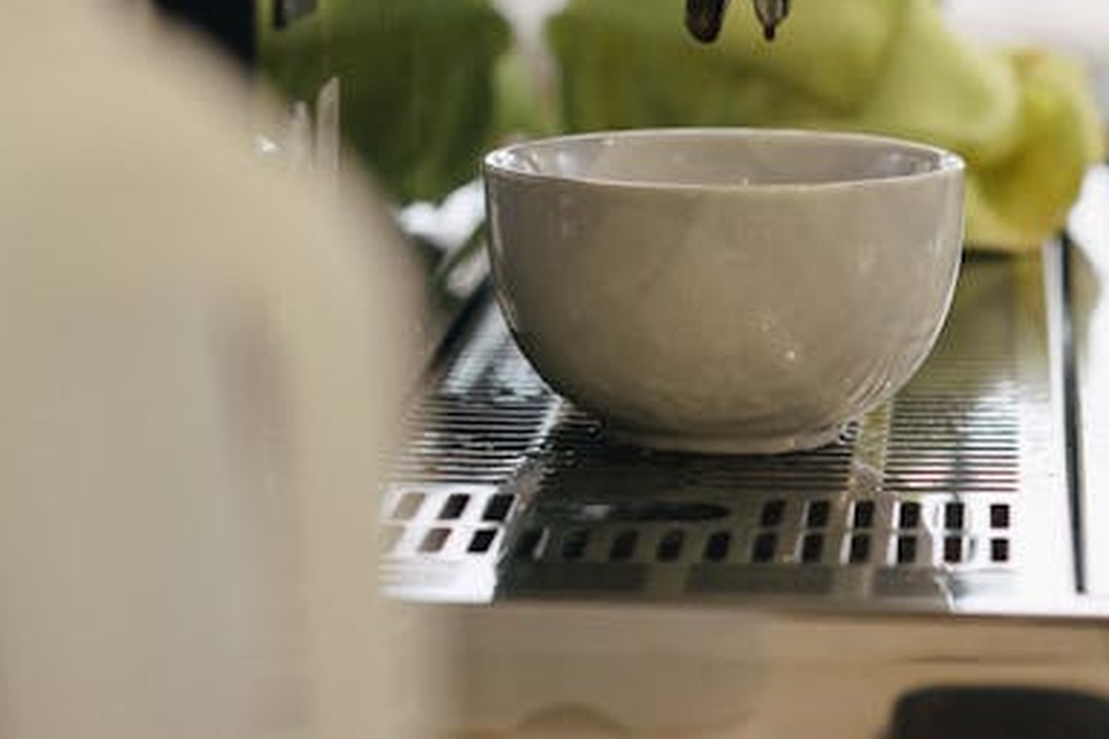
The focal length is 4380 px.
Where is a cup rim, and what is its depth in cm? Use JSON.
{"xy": [697, 134], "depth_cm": 111.8}
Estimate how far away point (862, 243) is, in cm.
100.1
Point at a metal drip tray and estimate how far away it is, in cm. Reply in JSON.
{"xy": [815, 515], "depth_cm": 98.4}
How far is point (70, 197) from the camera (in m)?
0.649
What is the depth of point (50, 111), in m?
0.648
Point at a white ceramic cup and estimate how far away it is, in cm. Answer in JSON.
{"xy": [726, 275], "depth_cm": 99.4}
